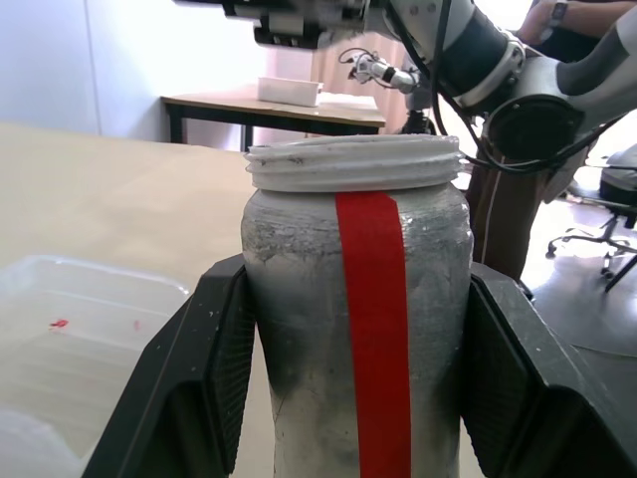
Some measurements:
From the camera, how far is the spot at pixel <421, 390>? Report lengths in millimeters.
72
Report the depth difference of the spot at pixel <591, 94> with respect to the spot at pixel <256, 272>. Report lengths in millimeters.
227
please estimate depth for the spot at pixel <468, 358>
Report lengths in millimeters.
76
